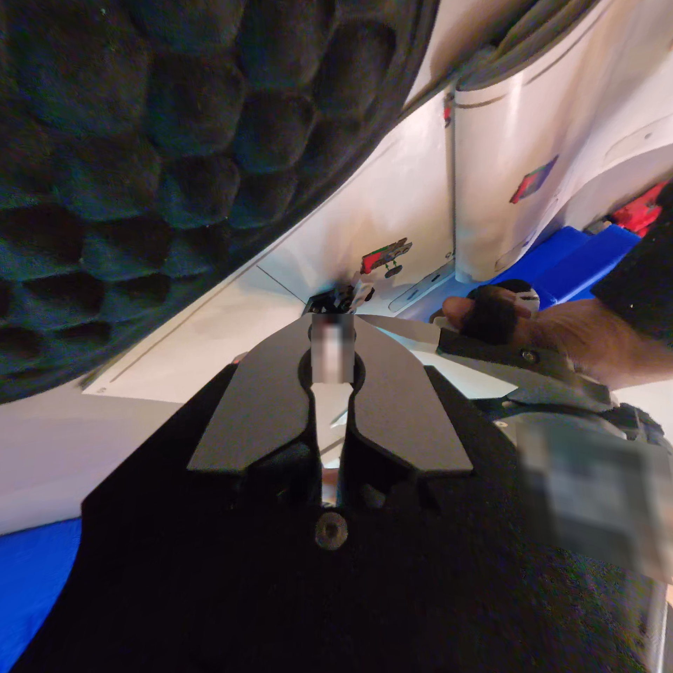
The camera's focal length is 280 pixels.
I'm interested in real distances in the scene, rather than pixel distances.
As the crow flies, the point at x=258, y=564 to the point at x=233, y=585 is 0.004m.
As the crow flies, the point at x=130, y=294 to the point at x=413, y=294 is 0.163m.
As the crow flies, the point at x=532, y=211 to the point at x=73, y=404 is 0.241m.
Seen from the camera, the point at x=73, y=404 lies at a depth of 0.123m.
